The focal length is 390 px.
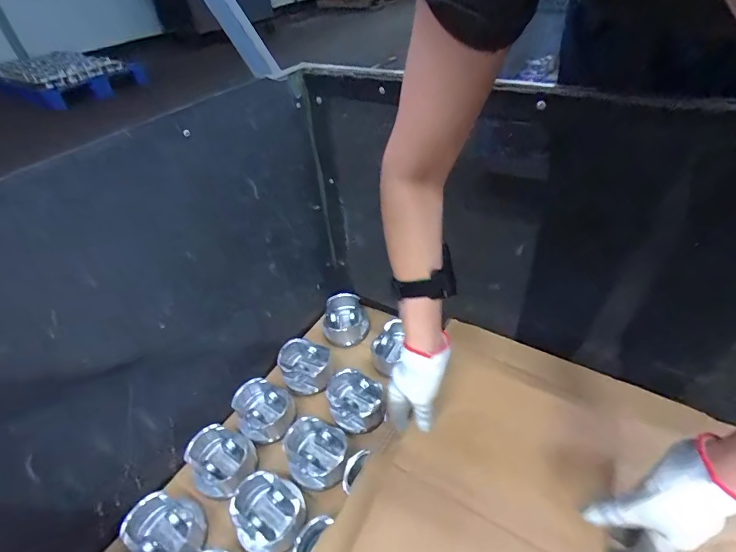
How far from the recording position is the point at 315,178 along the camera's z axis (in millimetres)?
687

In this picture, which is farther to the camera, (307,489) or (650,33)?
(307,489)

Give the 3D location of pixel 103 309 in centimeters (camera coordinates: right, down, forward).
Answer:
(-32.4, 4.1, 47.3)

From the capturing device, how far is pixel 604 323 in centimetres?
60.2

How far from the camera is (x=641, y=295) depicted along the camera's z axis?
574 millimetres

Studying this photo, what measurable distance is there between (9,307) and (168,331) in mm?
173

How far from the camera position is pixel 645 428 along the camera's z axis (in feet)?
1.771

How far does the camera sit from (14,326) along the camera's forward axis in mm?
405

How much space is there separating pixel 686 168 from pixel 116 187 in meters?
0.728

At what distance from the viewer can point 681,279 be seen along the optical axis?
54.6cm

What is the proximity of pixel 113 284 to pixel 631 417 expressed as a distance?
2.333ft

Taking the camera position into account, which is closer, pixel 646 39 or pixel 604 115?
pixel 646 39

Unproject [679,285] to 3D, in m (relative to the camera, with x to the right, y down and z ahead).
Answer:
(0.442, 0.014, 0.548)

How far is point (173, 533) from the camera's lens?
53.6 cm

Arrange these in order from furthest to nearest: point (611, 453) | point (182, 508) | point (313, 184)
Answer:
point (313, 184)
point (182, 508)
point (611, 453)

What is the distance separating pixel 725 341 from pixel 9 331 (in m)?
0.873

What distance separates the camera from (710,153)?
51.5 centimetres

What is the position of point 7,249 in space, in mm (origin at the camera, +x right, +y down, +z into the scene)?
(-343, -25, 368)

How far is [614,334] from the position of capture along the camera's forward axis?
597 millimetres

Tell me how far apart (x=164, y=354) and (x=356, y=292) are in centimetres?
40.7

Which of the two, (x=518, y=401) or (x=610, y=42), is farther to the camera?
(x=518, y=401)

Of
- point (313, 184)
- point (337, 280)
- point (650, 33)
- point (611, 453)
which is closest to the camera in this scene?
point (650, 33)

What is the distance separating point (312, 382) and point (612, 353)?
493 millimetres
